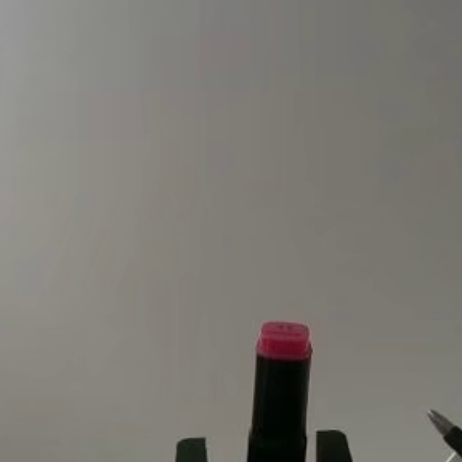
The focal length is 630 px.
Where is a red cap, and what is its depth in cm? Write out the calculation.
Pixel: (284, 340)
Edge pixels: (259, 338), (310, 343)
Size in the image = √((310 - 259)² + (343 - 338)²) = 51 px
Actual size ≈ 1.3 cm
Distance = focal length · actual size / size in the image = 630 · 1.3 / 51 = 16.1 cm
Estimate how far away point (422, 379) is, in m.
0.50
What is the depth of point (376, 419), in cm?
53.8
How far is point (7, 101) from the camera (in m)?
0.49
